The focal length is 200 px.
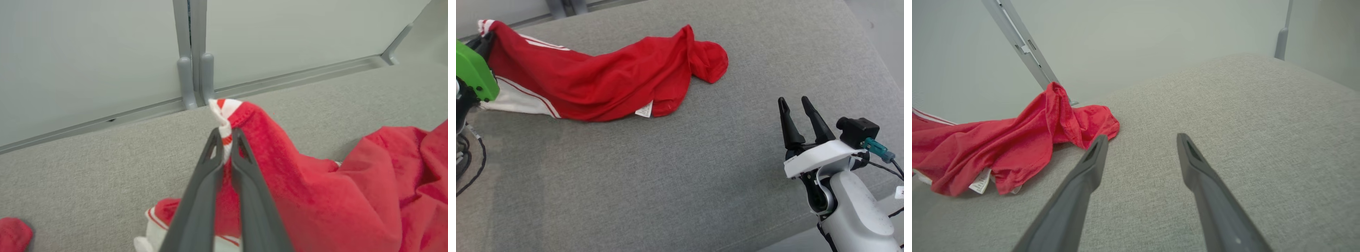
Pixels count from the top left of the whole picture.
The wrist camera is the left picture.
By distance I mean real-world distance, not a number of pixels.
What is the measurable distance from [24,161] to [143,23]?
338 mm

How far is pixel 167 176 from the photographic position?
0.233 metres

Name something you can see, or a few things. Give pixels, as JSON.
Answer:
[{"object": "cloth", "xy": [366, 203]}]

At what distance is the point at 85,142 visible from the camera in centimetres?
26.0

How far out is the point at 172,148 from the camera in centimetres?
25.9

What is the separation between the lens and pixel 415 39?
88.5cm

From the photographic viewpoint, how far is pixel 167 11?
1.390 ft

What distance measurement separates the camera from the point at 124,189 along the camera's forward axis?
220 mm

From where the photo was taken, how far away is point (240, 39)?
0.556m

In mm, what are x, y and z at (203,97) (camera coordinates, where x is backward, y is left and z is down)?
(-662, 68, -95)

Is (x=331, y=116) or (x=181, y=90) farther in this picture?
(x=181, y=90)

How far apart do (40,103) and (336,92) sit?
26.94 inches

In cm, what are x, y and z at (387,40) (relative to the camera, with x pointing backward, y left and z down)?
(-85.2, -72.7, -38.1)

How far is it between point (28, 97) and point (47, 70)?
0.099 meters

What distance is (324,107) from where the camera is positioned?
1.111 feet

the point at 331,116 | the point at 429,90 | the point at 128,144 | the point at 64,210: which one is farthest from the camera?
the point at 429,90

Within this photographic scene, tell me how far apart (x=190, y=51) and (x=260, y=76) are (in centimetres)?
29.5

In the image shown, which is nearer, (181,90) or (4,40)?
(4,40)
